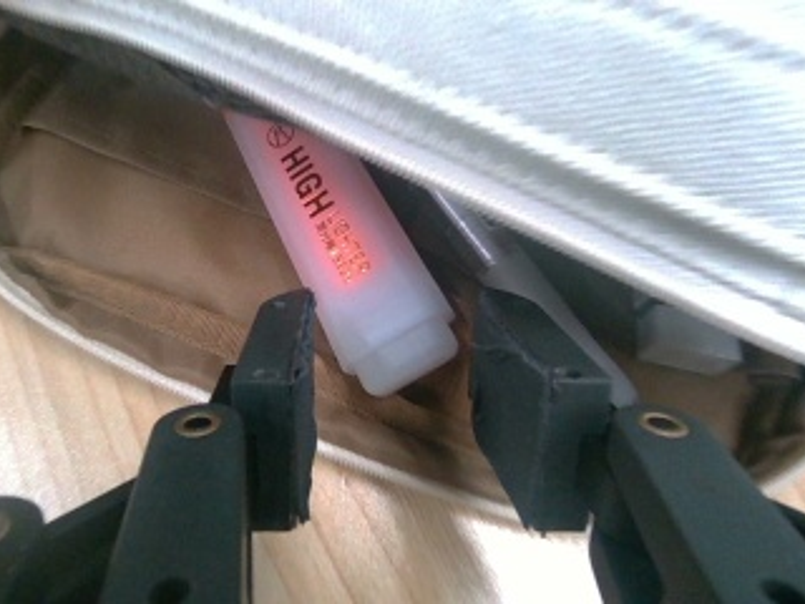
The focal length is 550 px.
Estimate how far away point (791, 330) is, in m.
0.064
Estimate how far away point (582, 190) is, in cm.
6.8
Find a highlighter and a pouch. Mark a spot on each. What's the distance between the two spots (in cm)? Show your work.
Highlighter: at (343, 257), depth ≈ 9.6 cm
Pouch: at (101, 200), depth ≈ 13.8 cm
Difference across the image ≈ 6.4 cm
Depth difference = 13.8 − 9.6 = 4.2 cm
Total distance = √(difference across the image² + depth difference²) = √(6.4² + 4.2²) = 7.7 cm
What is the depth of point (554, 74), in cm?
6.4
